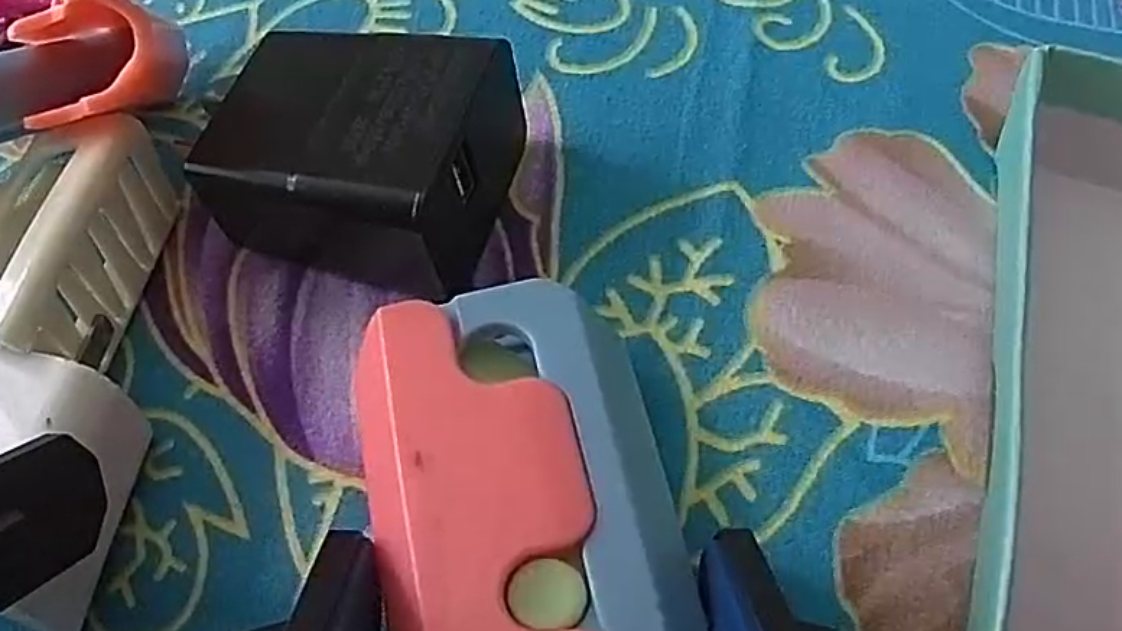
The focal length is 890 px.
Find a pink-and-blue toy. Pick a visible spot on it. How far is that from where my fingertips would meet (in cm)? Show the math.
Where the fingertips would meet: pixel (538, 571), depth ≈ 12.9 cm
Pink-and-blue toy: pixel (516, 534), depth ≈ 11.1 cm
Forward = object depth - fingertip depth = 11.1 - 12.9 = -1.8 cm
Right of the fingertips ≈ -0.3 cm
Down from the fingertips ≈ -1.0 cm
Total distance = sqrt(forward^2 + right^2 + down^2) = sqrt((-1.8)^2 + (-0.3)^2 + (-1.0)^2) = 2.1 cm
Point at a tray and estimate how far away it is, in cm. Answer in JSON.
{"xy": [1014, 347], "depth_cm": 10.6}
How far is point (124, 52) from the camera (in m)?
0.155
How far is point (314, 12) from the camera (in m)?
0.196
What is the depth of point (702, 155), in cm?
16.4
